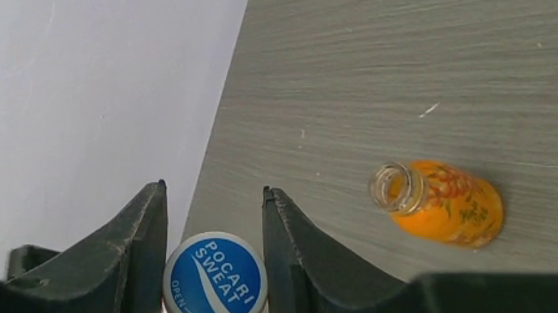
Prompt: Would the lens need a longer focus distance for the white cap at (215, 273) than for the orange bottle at (442, 205)?
Response: No

Prompt: Suppose the orange bottle at (442, 205) gets bumped leftward in the photo. Does that move it toward the centre?
Response: Yes

Prompt: In a nearest-first ordering of the orange bottle at (442, 205) and the white cap at (215, 273) by distance from the camera, would placing the white cap at (215, 273) first be wrong or correct?
Response: Correct

Prompt: To reach the orange bottle at (442, 205) from the image centre, should the gripper move away from or towards the image's right edge?
Response: Towards

